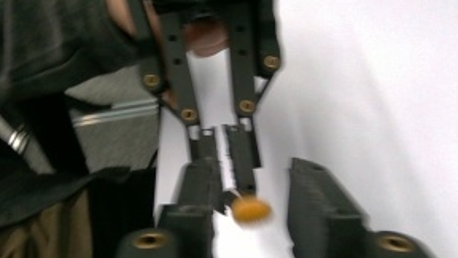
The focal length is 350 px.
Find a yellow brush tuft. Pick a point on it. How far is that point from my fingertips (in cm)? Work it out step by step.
Where the fingertips would meet: at (244, 179), depth ≈ 11.2 cm
Yellow brush tuft: at (252, 211), depth ≈ 15.4 cm
Forward = object depth − fingertip depth = 15.4 − 11.2 = 4.2 cm
Right of the fingertips ≈ 0.7 cm
Down from the fingertips ≈ 1.7 cm
Straight-line distance = √(forward² + right² + down²) = √(4.2² + 0.7² + 1.7²) = 4.6 cm
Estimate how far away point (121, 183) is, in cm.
44.0
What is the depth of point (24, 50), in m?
0.283
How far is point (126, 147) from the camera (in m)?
1.152
